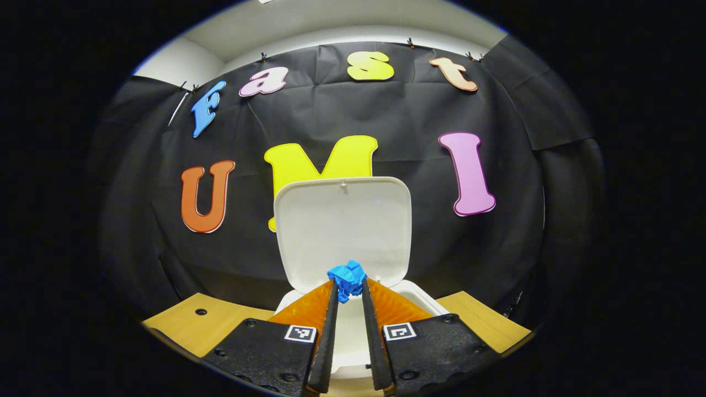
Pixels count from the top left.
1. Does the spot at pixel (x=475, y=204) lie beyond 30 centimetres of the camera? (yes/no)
yes
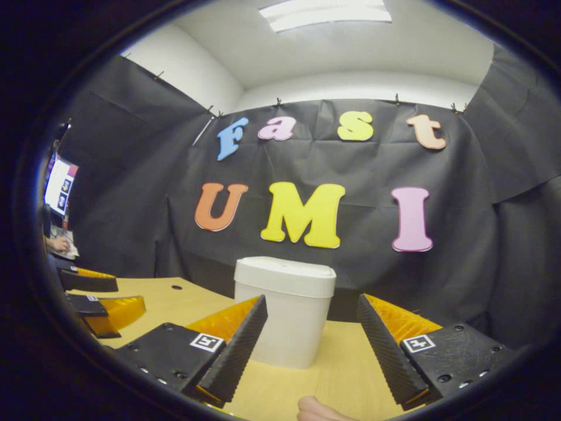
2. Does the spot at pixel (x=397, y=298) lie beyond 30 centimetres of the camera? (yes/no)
yes
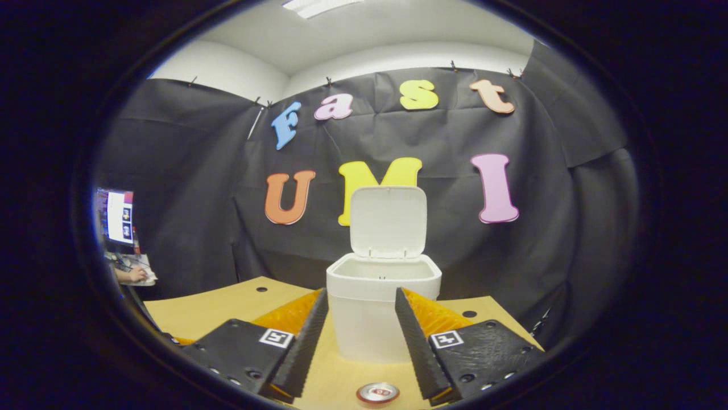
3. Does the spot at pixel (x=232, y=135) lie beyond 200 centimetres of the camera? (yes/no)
no
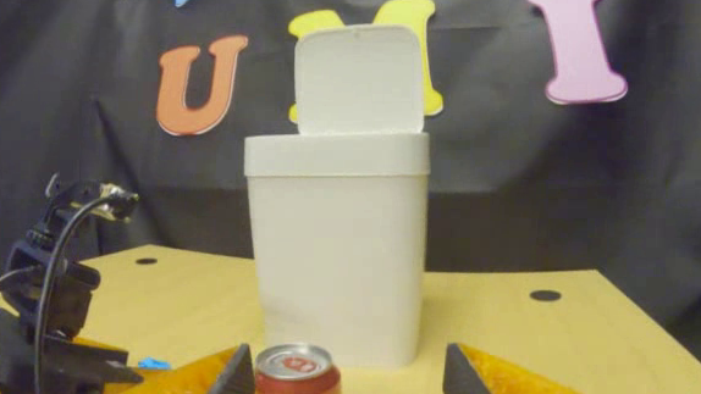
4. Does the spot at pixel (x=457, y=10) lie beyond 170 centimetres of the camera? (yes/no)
no
